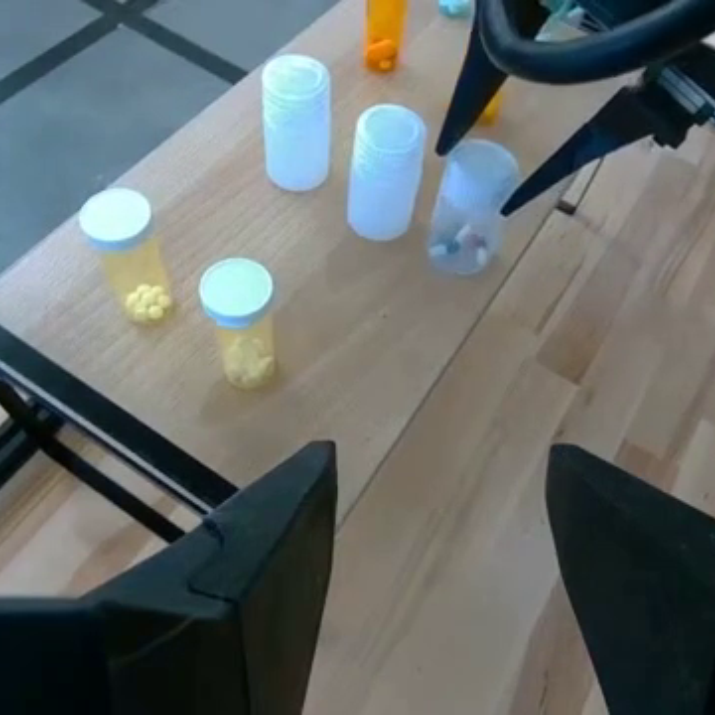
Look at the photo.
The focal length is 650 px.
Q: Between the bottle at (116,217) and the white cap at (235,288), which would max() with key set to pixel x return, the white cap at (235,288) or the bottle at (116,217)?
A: the white cap
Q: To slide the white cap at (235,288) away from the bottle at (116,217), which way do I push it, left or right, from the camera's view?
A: right
